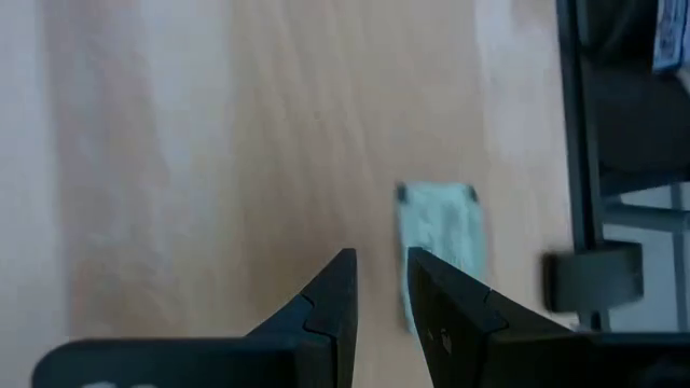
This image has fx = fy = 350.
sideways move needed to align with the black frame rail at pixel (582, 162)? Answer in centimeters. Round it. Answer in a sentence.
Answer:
The side-to-side move that centers the gripper on the black frame rail at pixel (582, 162) is 10 centimeters right.
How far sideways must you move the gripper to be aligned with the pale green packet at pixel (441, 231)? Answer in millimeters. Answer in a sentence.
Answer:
I need to move sideways to line up with the pale green packet at pixel (441, 231), and the move is 26 millimeters right.
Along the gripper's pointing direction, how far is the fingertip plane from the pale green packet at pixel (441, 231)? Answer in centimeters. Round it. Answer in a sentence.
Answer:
Looking down the gripper's axis, the fingertips are behind the pale green packet at pixel (441, 231) by 3 centimeters.
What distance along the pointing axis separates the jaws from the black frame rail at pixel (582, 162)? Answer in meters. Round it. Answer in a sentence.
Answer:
The gripper's remaining advance to be level with the black frame rail at pixel (582, 162) is 0.06 meters.
